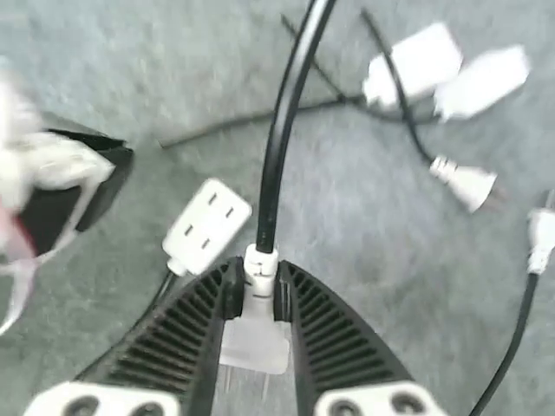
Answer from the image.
Is the white socket wider than 2cm in width? Format: JSON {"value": true}
To get the white socket onto the white plug, is the required image direction down or up? Format: JSON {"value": "down"}
If the robot picked up the white socket and set it down at the white plug, would the object move farther from the camera or closer to the camera? Format: JSON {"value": "closer"}
